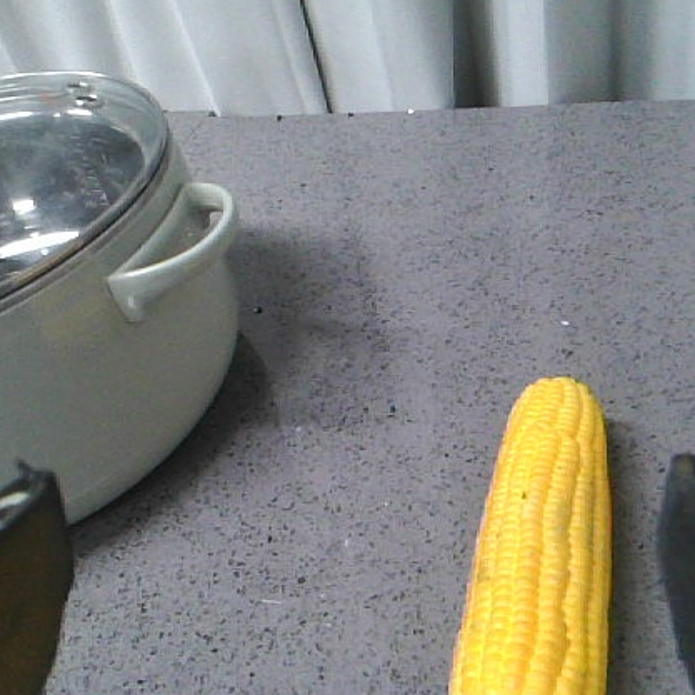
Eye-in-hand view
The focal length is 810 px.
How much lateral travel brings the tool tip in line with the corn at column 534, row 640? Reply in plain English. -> With respect to the gripper tips, the lateral displacement of the corn at column 534, row 640 is 57 millimeters right.
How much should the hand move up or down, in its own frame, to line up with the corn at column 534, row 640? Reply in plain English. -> For the arm to point straight at the corn at column 534, row 640, its up/down shift in the tool frame is 121 millimeters down.
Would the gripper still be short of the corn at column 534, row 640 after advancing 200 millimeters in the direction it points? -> no
